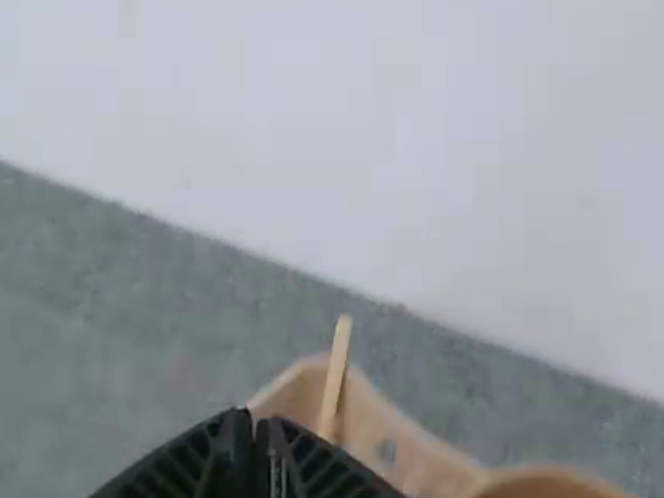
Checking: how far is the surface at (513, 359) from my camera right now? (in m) 0.494 meters
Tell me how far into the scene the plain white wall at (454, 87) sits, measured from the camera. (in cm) 41.1 centimeters
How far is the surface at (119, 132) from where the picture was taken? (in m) 0.479 meters
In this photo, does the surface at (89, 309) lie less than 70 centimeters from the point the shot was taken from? yep
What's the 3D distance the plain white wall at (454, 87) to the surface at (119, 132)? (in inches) 8.7 inches
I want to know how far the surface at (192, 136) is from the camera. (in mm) 470 millimeters
